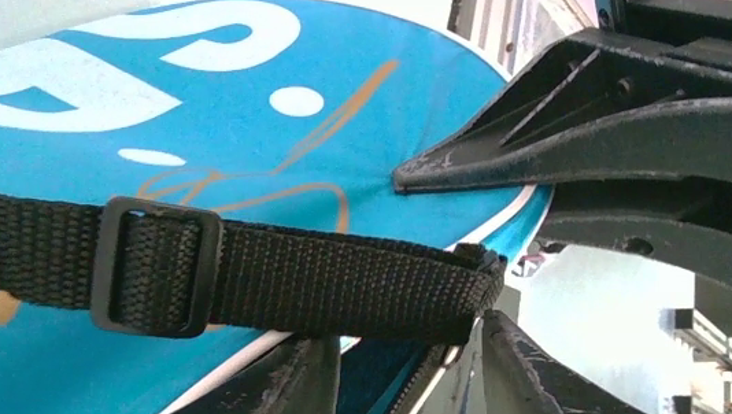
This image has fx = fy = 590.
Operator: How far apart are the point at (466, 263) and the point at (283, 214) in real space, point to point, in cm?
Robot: Around 6.3 centimetres, point to point.
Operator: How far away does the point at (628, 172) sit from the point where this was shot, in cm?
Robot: 16.2 centimetres.
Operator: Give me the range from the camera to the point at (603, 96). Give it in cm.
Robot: It's about 19.0 centimetres away.
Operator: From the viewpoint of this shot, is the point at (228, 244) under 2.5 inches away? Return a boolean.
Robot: False
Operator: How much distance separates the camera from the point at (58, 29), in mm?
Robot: 291 millimetres.
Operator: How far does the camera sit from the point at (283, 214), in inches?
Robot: Roughly 6.8 inches.
